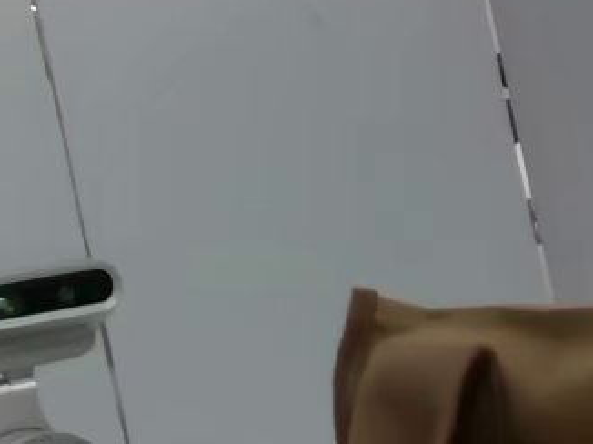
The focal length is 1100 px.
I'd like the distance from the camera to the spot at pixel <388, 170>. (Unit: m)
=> 1.025 m
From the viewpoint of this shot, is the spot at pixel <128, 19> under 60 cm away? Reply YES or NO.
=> NO
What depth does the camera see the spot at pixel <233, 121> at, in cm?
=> 97.3 cm
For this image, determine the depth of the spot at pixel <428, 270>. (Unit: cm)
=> 103.9 cm
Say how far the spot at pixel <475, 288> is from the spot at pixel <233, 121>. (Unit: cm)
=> 28.2 cm
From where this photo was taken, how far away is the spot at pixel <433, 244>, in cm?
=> 104.1 cm
